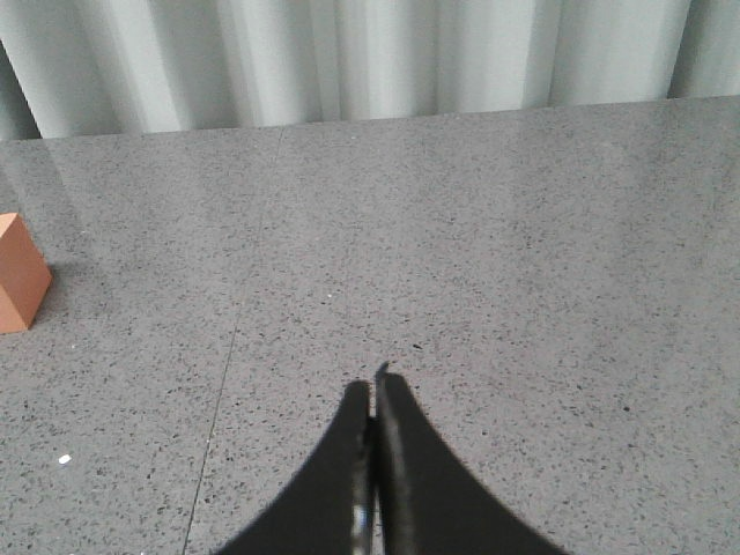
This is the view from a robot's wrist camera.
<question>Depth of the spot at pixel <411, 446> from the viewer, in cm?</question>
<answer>Its depth is about 8.5 centimetres.</answer>
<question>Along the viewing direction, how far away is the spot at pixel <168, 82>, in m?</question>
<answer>I'd estimate 0.609 metres.</answer>
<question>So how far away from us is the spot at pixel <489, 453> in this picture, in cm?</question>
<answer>Close to 31.0 centimetres.</answer>
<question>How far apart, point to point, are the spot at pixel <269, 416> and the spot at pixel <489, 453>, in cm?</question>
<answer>That's roughly 12.7 centimetres.</answer>
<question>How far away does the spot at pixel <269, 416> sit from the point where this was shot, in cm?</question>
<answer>I'd say 33.5 centimetres.</answer>
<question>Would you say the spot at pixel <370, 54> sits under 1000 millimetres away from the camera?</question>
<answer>yes</answer>
